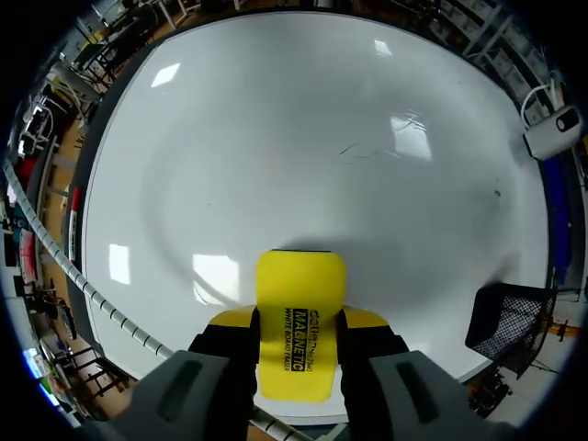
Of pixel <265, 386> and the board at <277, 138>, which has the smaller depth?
pixel <265, 386>
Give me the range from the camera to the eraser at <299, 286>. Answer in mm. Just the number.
96
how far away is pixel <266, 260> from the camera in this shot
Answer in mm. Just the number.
99
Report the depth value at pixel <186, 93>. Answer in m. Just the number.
0.158
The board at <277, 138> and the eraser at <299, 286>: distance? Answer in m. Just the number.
0.118
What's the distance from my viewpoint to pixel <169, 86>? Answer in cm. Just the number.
16.1
